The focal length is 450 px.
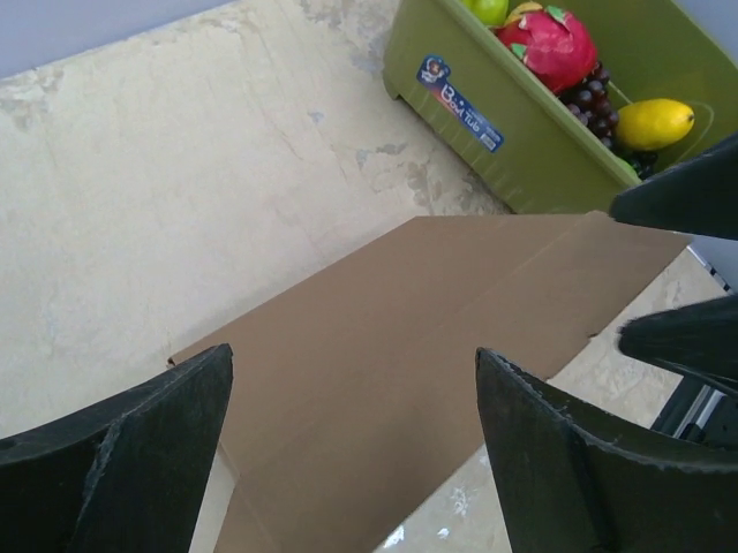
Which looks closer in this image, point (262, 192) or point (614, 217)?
point (614, 217)

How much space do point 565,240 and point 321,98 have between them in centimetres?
36.2

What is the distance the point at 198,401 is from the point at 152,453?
0.082 feet

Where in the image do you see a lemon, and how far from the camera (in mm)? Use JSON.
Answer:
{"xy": [654, 121], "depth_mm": 521}

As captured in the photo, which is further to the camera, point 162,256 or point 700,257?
point 700,257

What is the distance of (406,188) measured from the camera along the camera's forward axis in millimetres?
519

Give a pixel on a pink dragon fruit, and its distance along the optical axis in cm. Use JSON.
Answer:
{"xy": [552, 39], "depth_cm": 49.7}

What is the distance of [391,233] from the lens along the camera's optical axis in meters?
0.443

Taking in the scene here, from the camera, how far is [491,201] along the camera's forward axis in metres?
0.551

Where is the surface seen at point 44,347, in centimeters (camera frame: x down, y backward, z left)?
(5.5, -36.2, 27.1)

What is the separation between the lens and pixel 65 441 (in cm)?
7.2

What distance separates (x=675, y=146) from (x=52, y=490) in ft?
2.186

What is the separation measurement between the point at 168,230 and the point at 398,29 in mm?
318

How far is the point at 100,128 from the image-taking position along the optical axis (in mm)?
435

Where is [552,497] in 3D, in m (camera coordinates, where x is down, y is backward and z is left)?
(0.041, -0.084, -0.033)

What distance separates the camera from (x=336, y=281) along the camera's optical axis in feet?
1.256

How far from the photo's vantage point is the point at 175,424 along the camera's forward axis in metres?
0.105

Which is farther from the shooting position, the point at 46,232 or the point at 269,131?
the point at 269,131

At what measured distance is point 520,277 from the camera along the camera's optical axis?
259 mm
